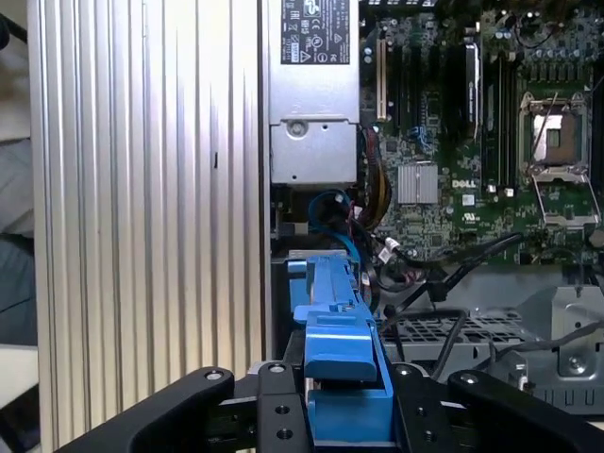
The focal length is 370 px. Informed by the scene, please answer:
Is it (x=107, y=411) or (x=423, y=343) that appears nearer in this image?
(x=423, y=343)

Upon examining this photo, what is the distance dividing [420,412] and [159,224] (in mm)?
403

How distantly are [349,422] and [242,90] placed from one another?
1.338ft

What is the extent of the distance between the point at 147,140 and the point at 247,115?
122mm

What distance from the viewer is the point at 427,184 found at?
40.8 cm

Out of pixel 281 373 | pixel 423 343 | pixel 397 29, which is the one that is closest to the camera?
pixel 281 373

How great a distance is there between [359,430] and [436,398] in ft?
0.073

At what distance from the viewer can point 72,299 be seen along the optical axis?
44.3 cm

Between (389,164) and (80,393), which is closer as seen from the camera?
(389,164)

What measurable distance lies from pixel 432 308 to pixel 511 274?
0.337 ft

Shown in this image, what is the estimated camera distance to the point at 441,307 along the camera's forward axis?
0.435 m

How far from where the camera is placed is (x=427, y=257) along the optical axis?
1.377 feet

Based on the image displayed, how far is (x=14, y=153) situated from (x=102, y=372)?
1.358 ft

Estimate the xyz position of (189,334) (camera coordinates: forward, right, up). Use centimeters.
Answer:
(44.4, -13.5, -12.4)

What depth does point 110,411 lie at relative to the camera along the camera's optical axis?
0.445 metres

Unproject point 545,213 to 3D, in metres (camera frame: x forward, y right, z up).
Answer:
(0.415, 0.273, 0.019)

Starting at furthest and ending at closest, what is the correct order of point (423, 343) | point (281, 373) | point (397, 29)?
point (397, 29)
point (423, 343)
point (281, 373)

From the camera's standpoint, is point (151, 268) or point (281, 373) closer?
point (281, 373)

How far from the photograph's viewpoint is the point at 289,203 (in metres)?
0.325

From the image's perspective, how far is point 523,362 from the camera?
0.285 m

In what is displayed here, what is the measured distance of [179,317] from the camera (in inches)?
17.41

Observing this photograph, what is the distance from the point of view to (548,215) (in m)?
0.400

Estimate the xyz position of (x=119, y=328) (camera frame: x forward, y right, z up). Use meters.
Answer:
(0.447, -0.221, -0.119)
